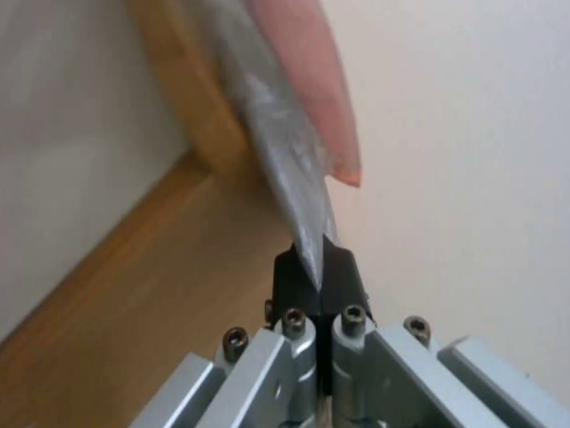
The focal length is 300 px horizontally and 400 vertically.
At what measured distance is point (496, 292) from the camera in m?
0.34

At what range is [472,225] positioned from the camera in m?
0.36

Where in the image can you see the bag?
(293, 176)

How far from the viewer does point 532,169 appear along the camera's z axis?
1.157 ft

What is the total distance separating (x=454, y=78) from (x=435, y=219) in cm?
15.0

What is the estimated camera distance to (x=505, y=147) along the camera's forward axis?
366 mm

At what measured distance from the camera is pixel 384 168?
411 millimetres

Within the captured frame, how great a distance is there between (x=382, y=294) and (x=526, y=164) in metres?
0.21

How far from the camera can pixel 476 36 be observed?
1.320ft

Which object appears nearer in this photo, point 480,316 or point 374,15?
point 480,316

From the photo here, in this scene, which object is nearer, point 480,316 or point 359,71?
point 480,316

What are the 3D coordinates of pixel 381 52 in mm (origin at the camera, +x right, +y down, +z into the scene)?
(143, -180, 444)

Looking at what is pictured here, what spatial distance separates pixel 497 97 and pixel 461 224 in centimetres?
13.3

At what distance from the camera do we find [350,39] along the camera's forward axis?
0.47 meters

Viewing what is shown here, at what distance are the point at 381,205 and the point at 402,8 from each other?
0.754ft

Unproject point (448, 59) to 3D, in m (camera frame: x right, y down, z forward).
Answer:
(0.225, -0.159, 0.409)

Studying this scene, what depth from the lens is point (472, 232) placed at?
1.185 feet
